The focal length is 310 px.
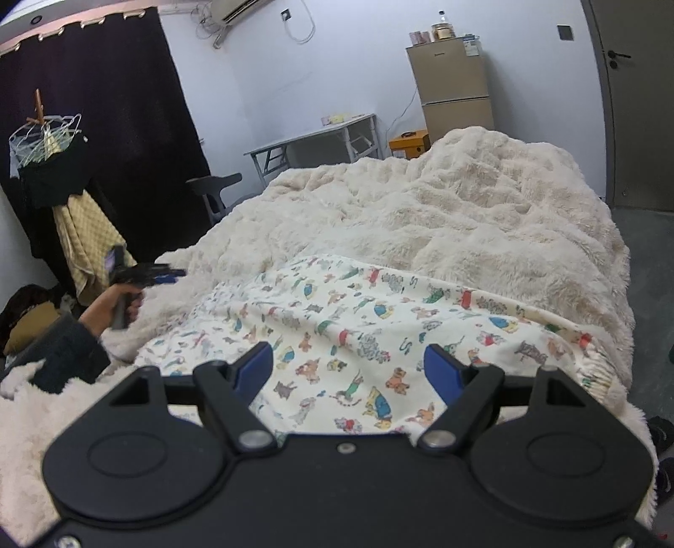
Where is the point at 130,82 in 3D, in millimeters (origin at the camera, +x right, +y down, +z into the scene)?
(-1641, -1447, 1591)

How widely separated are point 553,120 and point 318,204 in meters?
1.541

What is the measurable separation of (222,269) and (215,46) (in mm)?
2686

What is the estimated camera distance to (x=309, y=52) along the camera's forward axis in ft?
6.471

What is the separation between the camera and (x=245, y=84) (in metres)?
2.422

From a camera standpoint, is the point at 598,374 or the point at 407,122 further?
the point at 407,122

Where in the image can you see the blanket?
(463, 220)

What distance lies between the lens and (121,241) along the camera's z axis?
1336 mm

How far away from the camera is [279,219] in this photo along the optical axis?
1050mm

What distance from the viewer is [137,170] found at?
1.794 m

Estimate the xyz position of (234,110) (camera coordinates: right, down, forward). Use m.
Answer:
(-1.057, -1.526, 2.481)

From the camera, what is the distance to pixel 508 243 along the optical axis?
1.227 ft

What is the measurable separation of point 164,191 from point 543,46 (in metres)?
2.719

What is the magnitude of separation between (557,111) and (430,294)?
73.26 inches

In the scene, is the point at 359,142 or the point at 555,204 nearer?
the point at 555,204

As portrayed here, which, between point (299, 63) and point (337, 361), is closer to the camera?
point (337, 361)

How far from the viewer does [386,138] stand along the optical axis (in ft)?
6.897

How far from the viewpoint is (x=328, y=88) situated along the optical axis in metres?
2.095

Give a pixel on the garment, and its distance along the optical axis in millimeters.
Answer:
(358, 337), 246 millimeters
